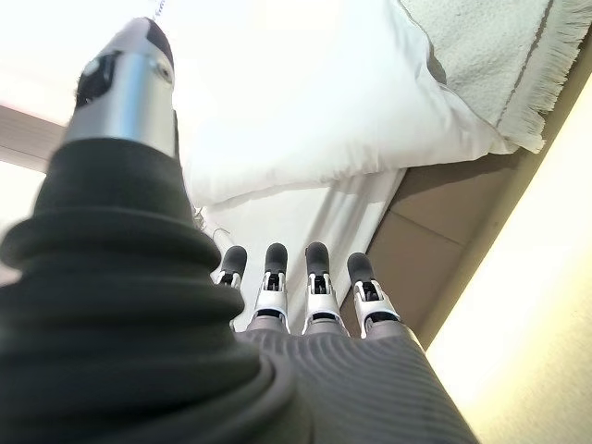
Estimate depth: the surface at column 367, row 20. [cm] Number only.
53.6

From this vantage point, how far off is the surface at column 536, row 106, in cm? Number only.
47.2

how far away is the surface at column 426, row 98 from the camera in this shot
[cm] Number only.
45.8

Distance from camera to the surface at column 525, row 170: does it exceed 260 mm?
yep

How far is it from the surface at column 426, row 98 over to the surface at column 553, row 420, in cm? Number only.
57.2

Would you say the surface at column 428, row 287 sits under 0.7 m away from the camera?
yep

